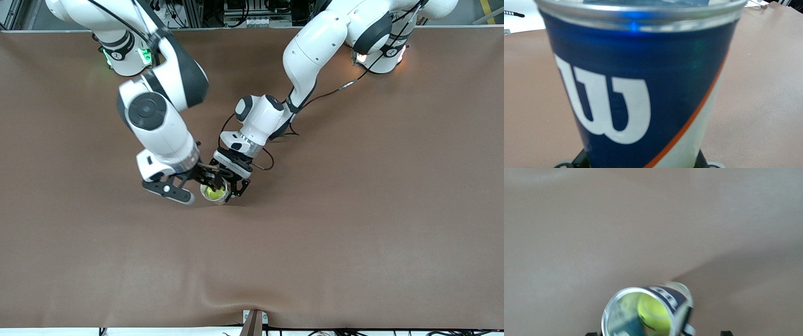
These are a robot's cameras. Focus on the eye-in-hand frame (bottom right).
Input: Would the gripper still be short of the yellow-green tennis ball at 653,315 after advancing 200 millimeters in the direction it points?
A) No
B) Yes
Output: A)
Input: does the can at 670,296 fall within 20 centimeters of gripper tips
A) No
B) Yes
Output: B)
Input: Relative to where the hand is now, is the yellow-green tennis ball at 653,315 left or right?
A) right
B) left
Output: B)
